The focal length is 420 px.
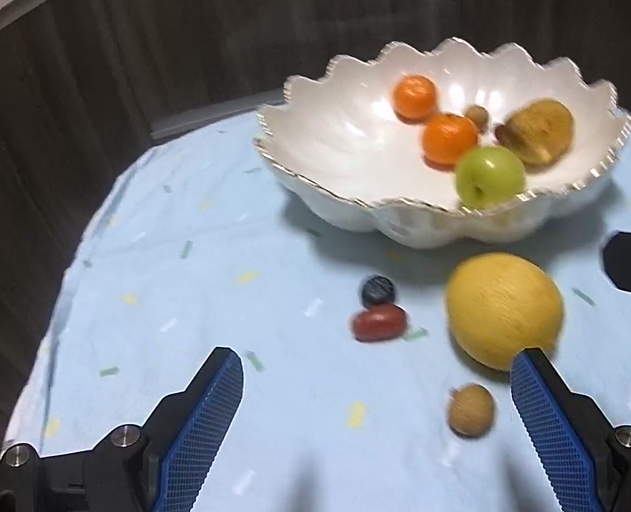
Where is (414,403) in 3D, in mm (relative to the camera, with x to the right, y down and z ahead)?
(46, 71, 187)

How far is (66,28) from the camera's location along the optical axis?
57.4cm

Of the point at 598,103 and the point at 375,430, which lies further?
the point at 598,103

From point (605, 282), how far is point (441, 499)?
16.0cm

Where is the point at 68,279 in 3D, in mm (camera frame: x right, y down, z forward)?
(-209, 21, 306)

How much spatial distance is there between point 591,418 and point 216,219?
0.305 meters

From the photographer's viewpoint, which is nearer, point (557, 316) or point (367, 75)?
point (557, 316)

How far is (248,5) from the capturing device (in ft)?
1.902

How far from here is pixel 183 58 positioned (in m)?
0.638

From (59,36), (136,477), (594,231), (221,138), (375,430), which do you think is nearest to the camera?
(136,477)

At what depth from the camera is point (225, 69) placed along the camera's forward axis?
65.6 cm

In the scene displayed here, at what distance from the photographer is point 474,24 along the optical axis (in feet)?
1.928

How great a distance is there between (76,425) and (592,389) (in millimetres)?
286

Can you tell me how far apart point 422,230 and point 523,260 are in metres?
0.055

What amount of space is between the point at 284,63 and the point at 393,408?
0.617 m

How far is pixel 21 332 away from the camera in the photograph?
73.9cm

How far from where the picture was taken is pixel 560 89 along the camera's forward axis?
30.0 cm

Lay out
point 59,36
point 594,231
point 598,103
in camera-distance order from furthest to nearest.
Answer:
point 59,36 > point 598,103 > point 594,231

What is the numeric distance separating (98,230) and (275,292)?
0.205 m

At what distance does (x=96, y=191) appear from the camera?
0.819m

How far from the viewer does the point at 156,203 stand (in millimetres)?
373

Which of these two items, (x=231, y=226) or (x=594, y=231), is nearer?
(x=594, y=231)

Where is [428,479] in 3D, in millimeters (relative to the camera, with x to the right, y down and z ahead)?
(46, 97, 157)
